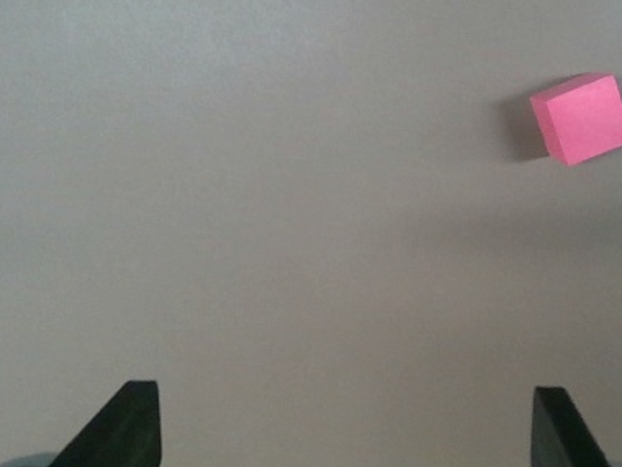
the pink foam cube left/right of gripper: right
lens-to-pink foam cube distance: 524 millimeters
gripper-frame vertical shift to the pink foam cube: up: 83 millimeters
